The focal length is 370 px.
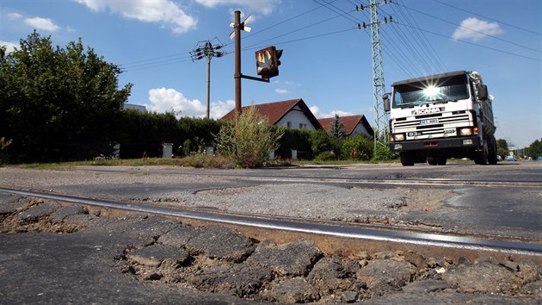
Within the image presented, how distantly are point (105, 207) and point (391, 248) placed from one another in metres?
2.50

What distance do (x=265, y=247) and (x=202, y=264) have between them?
361mm

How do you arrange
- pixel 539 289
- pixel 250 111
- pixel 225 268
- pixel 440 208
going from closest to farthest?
1. pixel 539 289
2. pixel 225 268
3. pixel 440 208
4. pixel 250 111

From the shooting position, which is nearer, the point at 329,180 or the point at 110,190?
the point at 110,190

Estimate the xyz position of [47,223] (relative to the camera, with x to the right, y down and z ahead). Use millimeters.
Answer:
(-1817, 578, 3047)

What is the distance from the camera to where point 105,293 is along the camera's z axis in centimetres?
159

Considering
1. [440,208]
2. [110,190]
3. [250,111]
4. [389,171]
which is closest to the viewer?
[440,208]

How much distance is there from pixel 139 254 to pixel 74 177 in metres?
5.98

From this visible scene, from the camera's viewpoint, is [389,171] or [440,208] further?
[389,171]

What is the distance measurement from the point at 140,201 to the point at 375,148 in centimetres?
2696

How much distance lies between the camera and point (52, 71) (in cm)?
1922

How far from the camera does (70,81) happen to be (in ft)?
60.9

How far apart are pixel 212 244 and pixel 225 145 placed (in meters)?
10.6

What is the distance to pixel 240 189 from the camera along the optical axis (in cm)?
505

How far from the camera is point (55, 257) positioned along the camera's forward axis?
82.8 inches

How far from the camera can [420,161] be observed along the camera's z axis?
503 inches

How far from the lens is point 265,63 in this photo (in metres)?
14.3

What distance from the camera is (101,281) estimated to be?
5.70ft

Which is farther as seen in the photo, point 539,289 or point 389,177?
point 389,177

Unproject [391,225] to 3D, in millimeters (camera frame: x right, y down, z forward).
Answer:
(806, 488, 2514)

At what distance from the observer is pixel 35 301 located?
1497 millimetres

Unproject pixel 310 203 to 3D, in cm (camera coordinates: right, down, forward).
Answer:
(38, 49, 360)

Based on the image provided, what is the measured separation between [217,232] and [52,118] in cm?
1821
